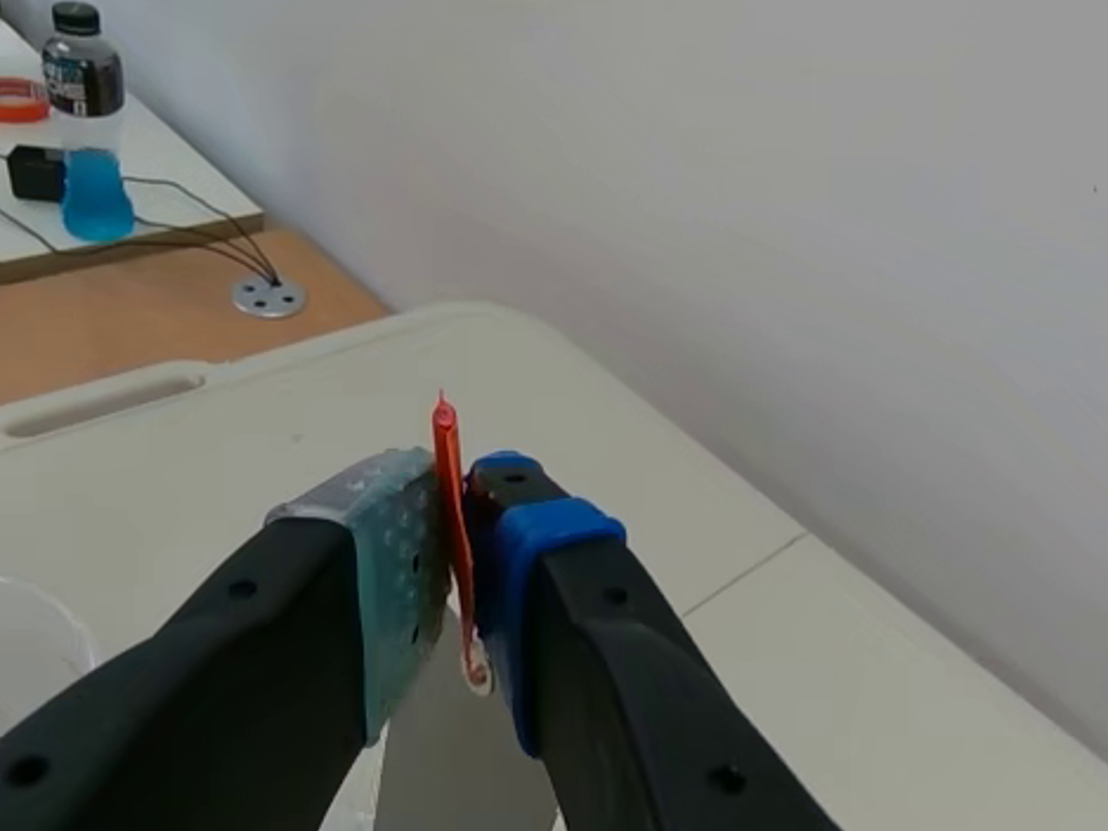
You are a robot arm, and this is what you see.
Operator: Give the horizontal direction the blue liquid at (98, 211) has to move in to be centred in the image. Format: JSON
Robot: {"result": "right"}
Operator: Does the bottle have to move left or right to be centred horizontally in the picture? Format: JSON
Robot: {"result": "right"}
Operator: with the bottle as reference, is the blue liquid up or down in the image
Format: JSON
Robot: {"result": "down"}
